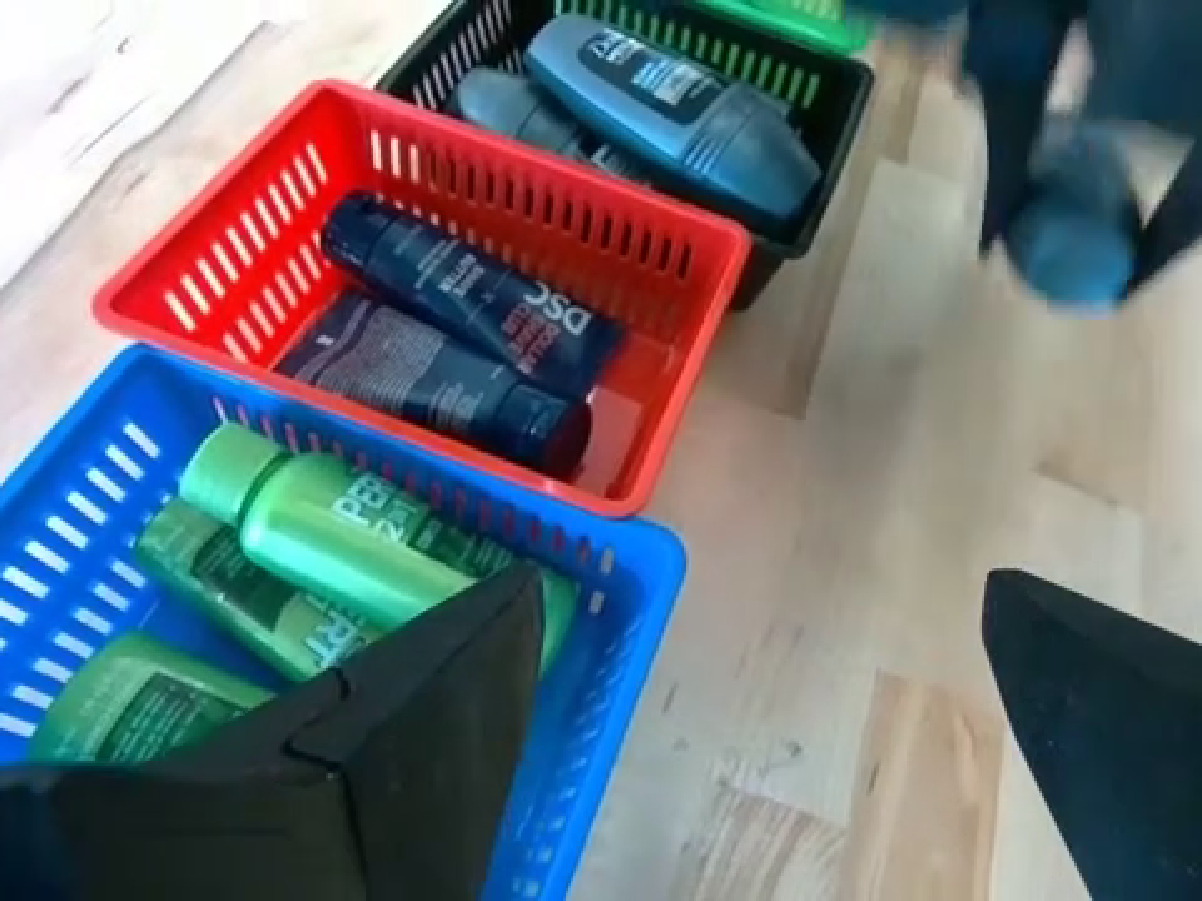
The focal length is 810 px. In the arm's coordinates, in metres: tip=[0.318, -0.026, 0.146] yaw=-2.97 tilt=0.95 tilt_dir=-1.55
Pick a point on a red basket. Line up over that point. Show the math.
Red basket: pixel (214, 239)
Going straight down, the gripper lands at: (615, 818)
Gap right in the image: about -0.142 m
Gap up in the image: about 0.152 m
Image right, in the arm's axes = (cos(yaw), sin(yaw)) = (cos(-2.97), sin(-2.97)) = (-0.985, -0.171)
Image up, in the arm's axes = (-sin(yaw), cos(yaw)) = (0.171, -0.985)
Move = gap right * image right + gap up * image up = -0.142 * (-0.985, -0.171) + 0.152 * (0.171, -0.985) = (0.166, -0.125) m
New position = tip + move = (0.318, -0.026) + (0.166, -0.125) = (0.484, -0.151) m
Length of the move = sqrt(0.166^2 + (-0.125)^2) = 0.208 m
Already lined up (within 0.02 m)? 0.208 >= 0.02, so no
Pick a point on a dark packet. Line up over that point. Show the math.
Dark packet: pixel (467, 296)
Going straight down, the gripper lands at: (615, 818)
Gap right in the image: about -0.066 m
Gap up in the image: about 0.162 m
Image right, in the arm's axes = (cos(yaw), sin(yaw)) = (cos(-2.97), sin(-2.97)) = (-0.985, -0.171)
Image up, in the arm's axes = (-sin(yaw), cos(yaw)) = (0.171, -0.985)
Move = gap right * image right + gap up * image up = -0.066 * (-0.985, -0.171) + 0.162 * (0.171, -0.985) = (0.093, -0.148) m
New position = tip + move = (0.318, -0.026) + (0.093, -0.148) = (0.411, -0.174) m
Length of the move = sqrt(0.093^2 + (-0.148)^2) = 0.175 m
Already lined up (within 0.02 m)? 0.175 >= 0.02, so no
